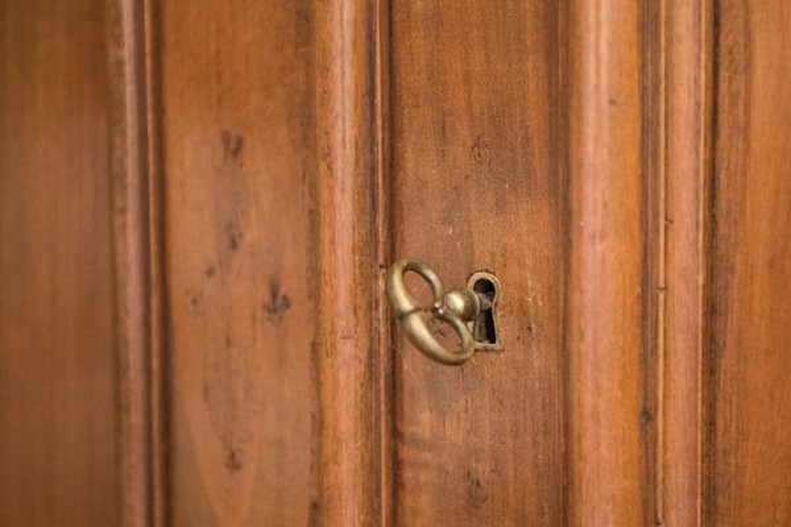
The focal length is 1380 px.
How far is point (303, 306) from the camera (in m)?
0.46
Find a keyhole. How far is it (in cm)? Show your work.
Location: (487, 312)
Endpoints: (484, 272), (489, 351)
Apparent size = sqrt((489 - 484)**2 + (351 - 272)**2) = 79 px
Real size ~ 2.4 cm
Depth = focal length * real size / apparent size = 1380 * 2.4 / 79 = 41.9 cm
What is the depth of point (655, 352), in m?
0.40
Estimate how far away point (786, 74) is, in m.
0.39
